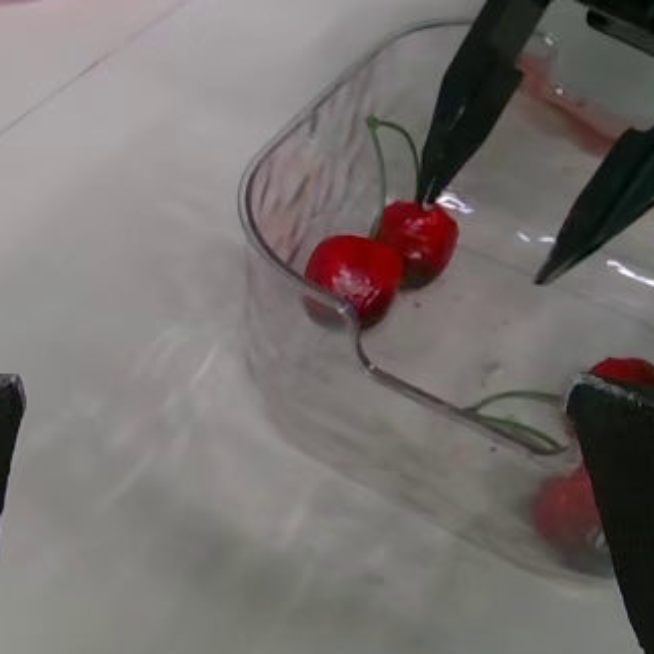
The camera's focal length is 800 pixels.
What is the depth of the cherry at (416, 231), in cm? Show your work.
Actual span ≈ 2.8 cm
Edges: (402, 202), (439, 274)
Apparent span = √((439 − 402)² + (274 − 202)²) = 81 px
Distance = focal length × actual span / apparent span = 800 × 2.8 / 81 = 27.7 cm
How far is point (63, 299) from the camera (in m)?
0.284
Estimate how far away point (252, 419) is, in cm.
25.1
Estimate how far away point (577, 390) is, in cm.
9.5
